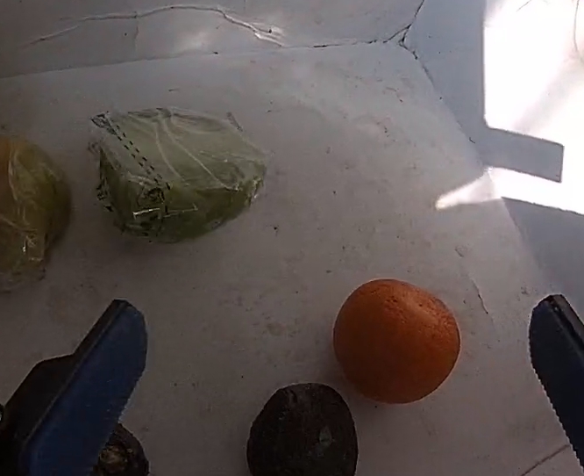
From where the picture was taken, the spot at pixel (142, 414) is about 18.0 centimetres away.
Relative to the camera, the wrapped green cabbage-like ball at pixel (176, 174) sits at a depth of 17.7 centimetres.
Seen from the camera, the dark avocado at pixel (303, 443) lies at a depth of 16.5 centimetres.
